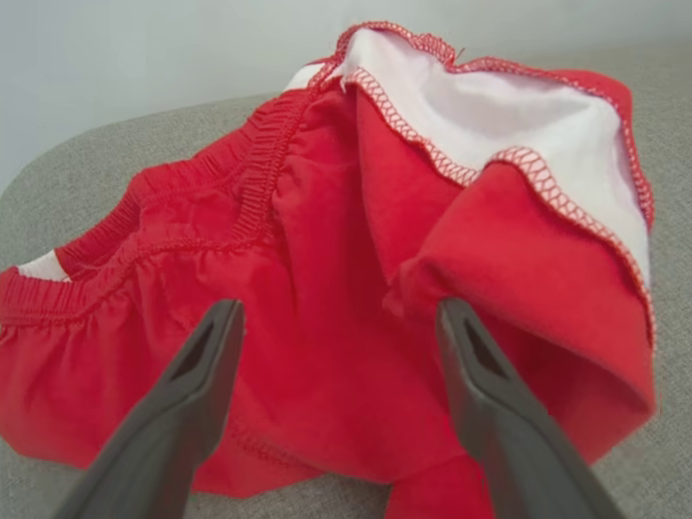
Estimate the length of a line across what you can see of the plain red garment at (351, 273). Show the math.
True span ≈ 15.3 cm
Edges: (273, 489), (438, 38)
Apparent span = √((438 − 273)² + (489 − 38)²) = 480 px
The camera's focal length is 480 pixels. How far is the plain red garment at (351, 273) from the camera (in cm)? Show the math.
Distance from the camera = focal length × true span ÷ apparent span = 480 × 15.3 ÷ 480 = 15.3 cm
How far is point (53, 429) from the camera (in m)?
0.138
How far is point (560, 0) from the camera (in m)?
0.475
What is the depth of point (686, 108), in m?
0.276
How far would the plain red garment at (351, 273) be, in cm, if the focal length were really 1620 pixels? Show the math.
Distance from the camera = focal length × true span ÷ apparent span = 1620 × 15.3 ÷ 480 = 51.6 cm
